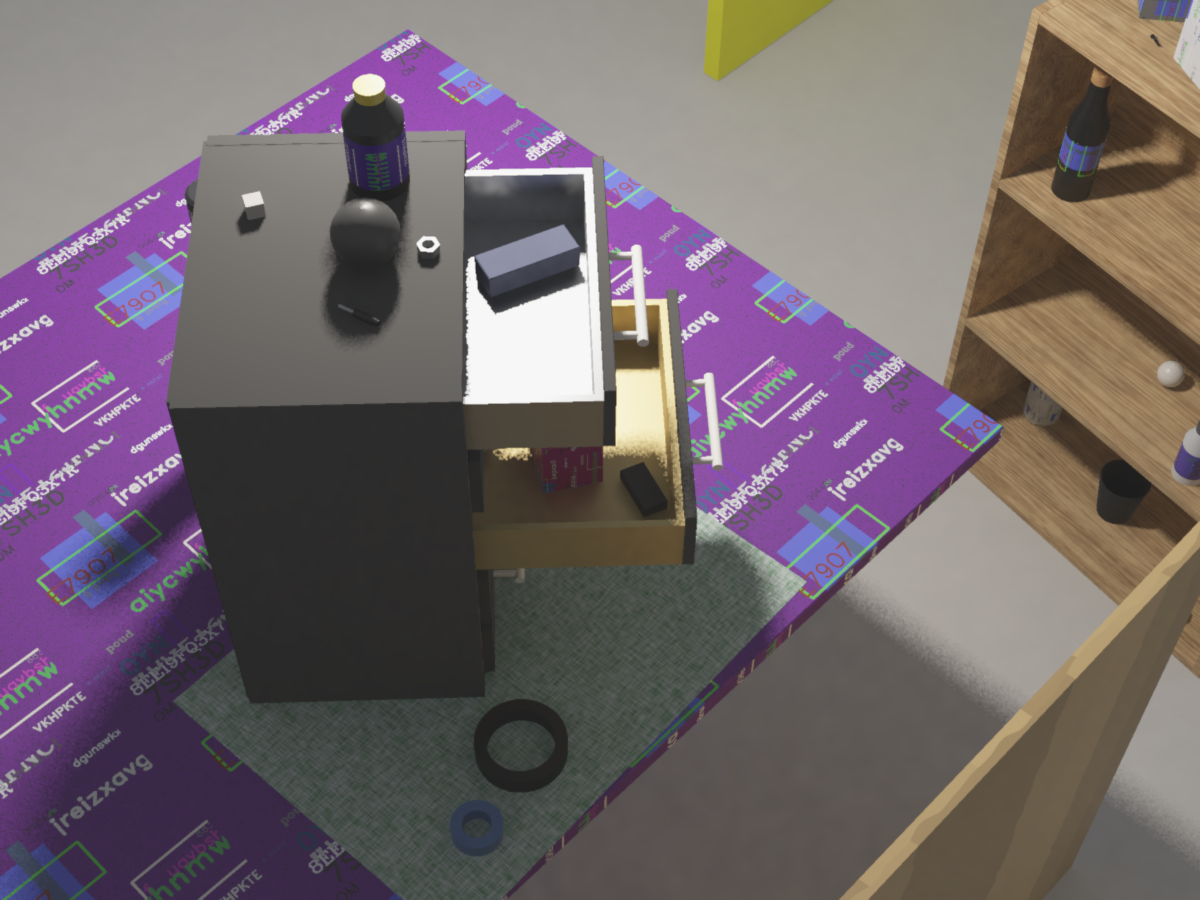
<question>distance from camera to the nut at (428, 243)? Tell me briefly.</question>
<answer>Maybe 177 cm.</answer>
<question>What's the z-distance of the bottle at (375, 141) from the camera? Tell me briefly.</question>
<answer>Around 175 cm.</answer>
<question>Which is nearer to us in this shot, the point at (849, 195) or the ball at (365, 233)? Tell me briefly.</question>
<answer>Looks like the ball at (365, 233).</answer>
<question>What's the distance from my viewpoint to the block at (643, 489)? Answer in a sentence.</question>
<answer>That's 194 cm.</answer>
